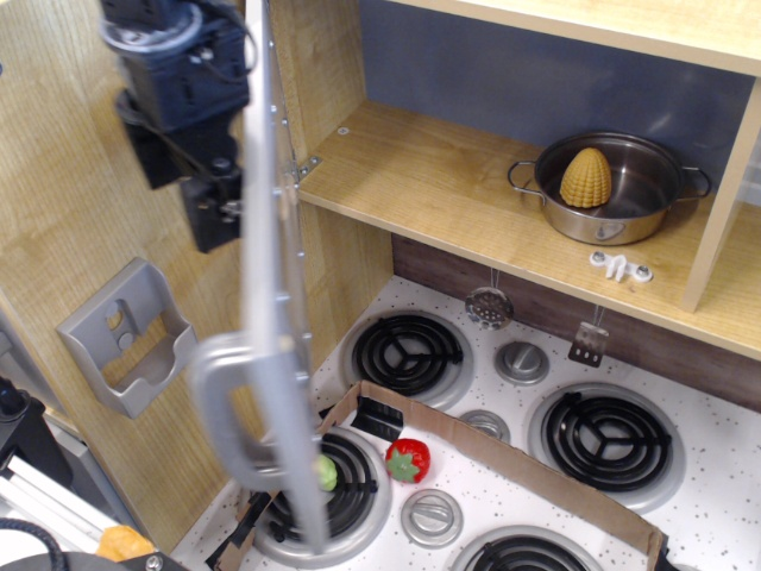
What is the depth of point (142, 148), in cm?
37.0
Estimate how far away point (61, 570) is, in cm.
27.3
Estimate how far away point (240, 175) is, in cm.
32.9
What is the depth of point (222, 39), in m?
0.31
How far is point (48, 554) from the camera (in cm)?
27.8
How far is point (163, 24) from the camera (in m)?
0.28
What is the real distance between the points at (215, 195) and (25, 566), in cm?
16.7
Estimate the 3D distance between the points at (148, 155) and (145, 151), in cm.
0.3
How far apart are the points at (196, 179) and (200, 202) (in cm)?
1.1
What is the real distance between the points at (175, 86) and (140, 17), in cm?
3.3
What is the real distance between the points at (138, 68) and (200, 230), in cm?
7.7
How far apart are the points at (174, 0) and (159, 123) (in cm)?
5.5
